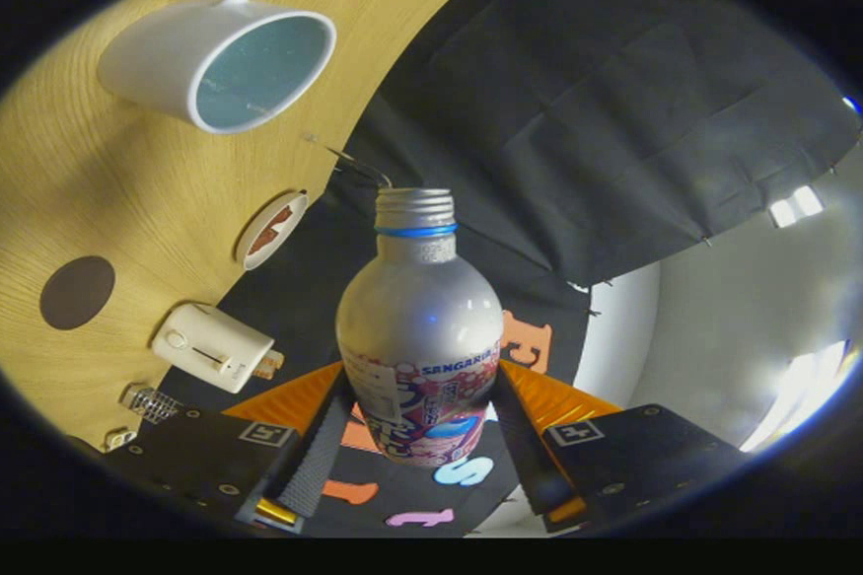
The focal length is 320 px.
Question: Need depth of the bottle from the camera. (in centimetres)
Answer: 10.0 centimeters, roughly.

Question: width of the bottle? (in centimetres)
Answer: Something like 5.9 centimeters.

